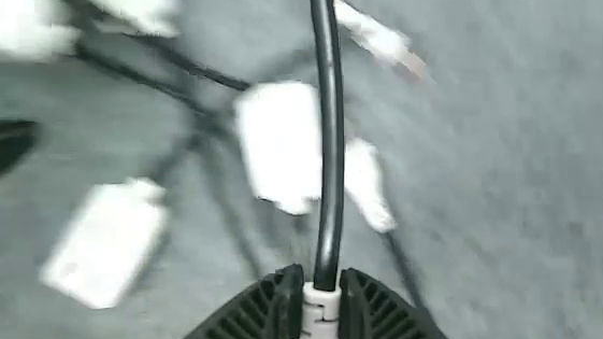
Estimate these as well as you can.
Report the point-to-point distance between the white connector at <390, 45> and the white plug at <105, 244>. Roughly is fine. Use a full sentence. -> The distance separating the white connector at <390, 45> and the white plug at <105, 244> is roughly 15 cm.
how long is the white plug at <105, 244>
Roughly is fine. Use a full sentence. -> From one end to the other, the white plug at <105, 244> is roughly 6 cm.
